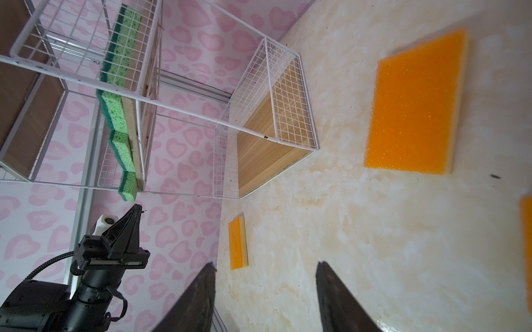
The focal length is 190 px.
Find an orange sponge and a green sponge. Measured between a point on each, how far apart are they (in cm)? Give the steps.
Orange sponge: at (420, 76), depth ≈ 17.3 cm
Green sponge: at (128, 183), depth ≈ 33.6 cm
Gap in the image plane ≈ 40.5 cm
Depth gap = 33.6 − 17.3 = 16.3 cm
Distance = √(gap in the image plane² + depth gap²) = √(40.5² + 16.3²) = 43.7 cm
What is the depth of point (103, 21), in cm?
48.0
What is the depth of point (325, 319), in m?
0.078
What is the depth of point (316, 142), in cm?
29.9
